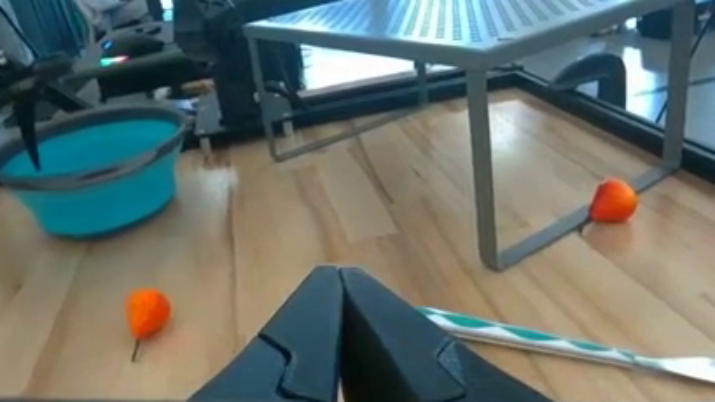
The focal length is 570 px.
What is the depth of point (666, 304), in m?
0.34
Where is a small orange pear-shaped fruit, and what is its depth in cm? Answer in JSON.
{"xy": [614, 205], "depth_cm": 41.4}
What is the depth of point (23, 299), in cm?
46.1
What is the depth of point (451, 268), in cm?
40.5
